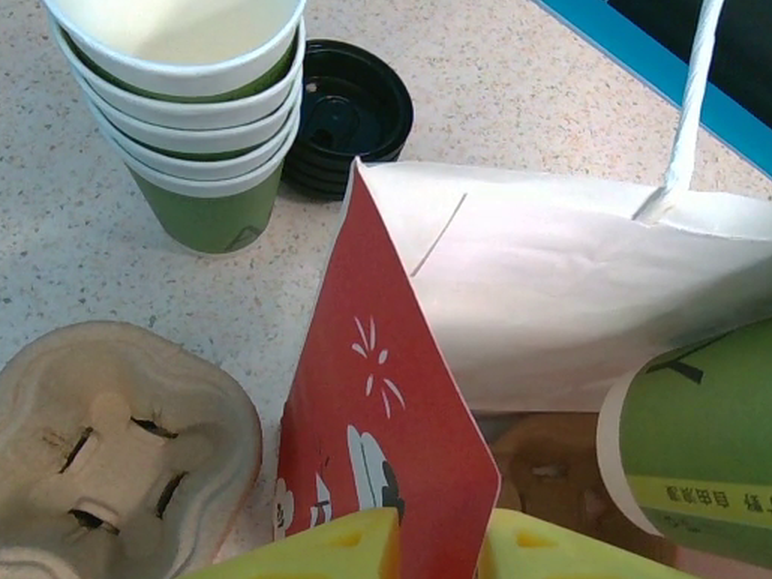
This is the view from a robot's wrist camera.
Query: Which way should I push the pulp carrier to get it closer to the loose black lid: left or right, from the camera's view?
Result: right
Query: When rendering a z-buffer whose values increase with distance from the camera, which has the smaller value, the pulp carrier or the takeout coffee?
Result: the takeout coffee
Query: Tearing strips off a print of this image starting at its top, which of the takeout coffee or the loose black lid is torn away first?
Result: the loose black lid
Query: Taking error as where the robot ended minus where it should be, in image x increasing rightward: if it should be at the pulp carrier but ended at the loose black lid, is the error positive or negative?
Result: positive
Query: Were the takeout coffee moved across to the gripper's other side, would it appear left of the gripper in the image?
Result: yes
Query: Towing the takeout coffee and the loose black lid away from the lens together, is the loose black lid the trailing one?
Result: no
